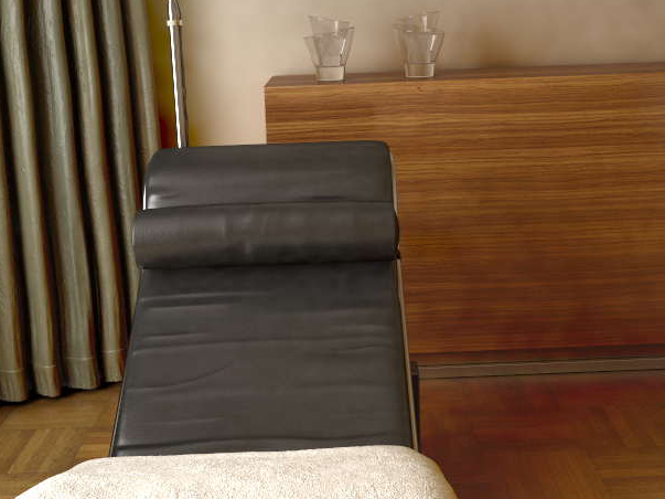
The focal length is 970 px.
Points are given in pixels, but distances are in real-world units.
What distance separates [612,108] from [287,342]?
1.30 m

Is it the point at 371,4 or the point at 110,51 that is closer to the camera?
the point at 110,51

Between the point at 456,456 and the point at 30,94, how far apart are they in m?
1.51

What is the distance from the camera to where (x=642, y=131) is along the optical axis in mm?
2768

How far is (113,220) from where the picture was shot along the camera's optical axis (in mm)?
2920

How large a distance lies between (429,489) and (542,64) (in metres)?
2.16

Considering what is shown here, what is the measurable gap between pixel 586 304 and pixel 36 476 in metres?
1.60

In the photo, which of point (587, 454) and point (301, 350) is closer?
point (301, 350)

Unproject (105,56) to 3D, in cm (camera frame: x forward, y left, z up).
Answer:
(285, 67, 57)

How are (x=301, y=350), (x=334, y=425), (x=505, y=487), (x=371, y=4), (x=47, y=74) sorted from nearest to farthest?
1. (x=334, y=425)
2. (x=301, y=350)
3. (x=505, y=487)
4. (x=47, y=74)
5. (x=371, y=4)

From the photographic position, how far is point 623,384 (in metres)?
2.86

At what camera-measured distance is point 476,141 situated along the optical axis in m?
2.78

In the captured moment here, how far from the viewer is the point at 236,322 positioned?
2053 mm

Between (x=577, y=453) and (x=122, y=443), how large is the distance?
1.18m

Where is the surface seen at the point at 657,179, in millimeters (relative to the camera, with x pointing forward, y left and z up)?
(2803, -946, 203)

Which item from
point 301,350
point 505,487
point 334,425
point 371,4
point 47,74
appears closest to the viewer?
point 334,425

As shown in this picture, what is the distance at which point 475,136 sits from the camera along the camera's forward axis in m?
2.77

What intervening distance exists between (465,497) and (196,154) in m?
1.01

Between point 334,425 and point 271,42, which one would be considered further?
point 271,42

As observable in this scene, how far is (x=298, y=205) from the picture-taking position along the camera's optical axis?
209 centimetres

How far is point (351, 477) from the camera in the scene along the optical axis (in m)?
1.33

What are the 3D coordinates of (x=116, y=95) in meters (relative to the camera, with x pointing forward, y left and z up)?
(2.87, 0.64, 0.46)

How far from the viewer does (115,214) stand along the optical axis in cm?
298
